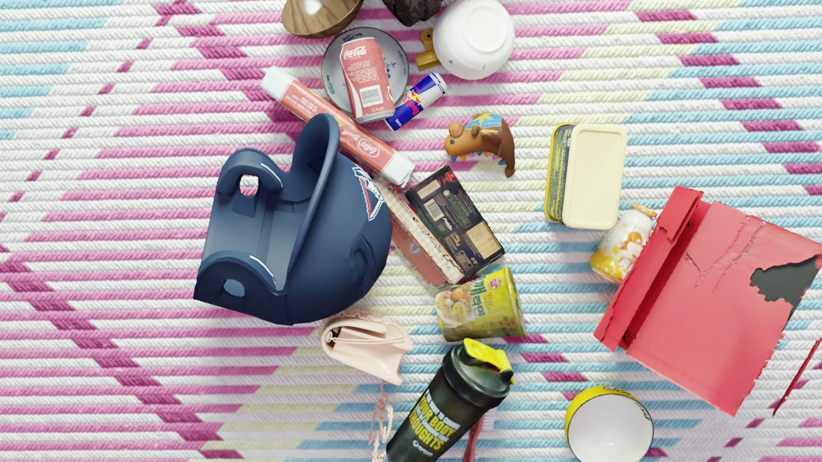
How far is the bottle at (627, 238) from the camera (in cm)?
79.4
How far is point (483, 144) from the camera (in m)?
0.763
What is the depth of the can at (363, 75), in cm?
73.4
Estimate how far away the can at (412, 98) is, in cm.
79.1
